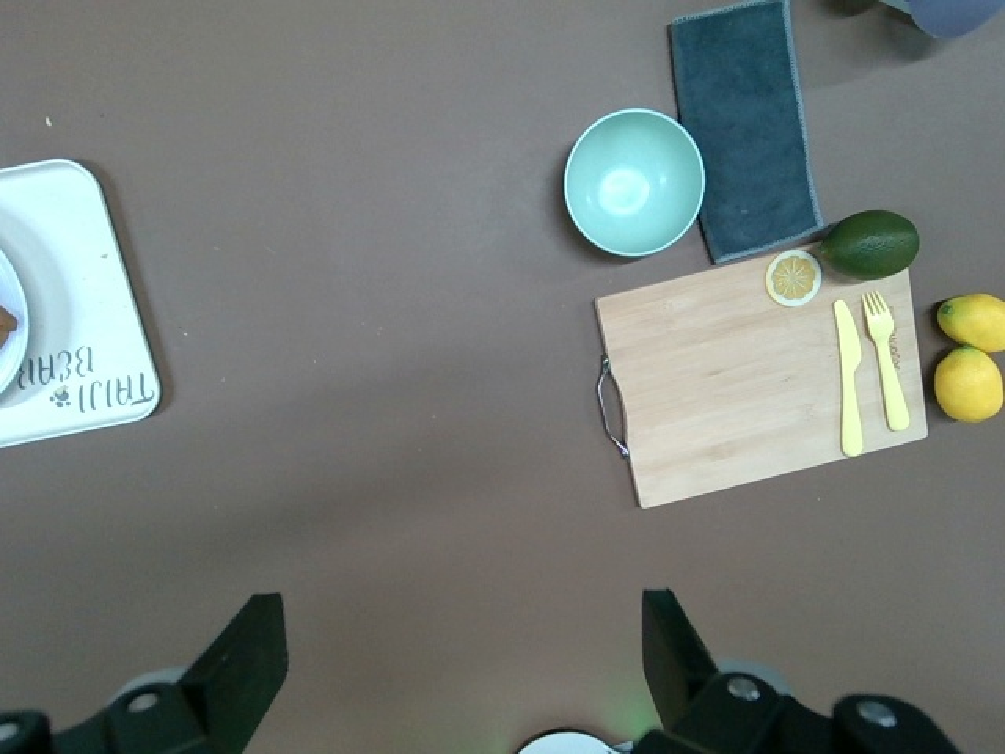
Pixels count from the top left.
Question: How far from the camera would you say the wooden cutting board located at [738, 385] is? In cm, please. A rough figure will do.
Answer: About 65 cm from the camera.

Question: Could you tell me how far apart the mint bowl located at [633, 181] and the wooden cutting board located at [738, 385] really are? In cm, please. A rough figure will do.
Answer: 24 cm or so.

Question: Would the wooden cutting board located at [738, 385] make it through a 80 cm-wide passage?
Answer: Yes

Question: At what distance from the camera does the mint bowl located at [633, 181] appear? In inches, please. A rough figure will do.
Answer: Roughly 24 in from the viewpoint.

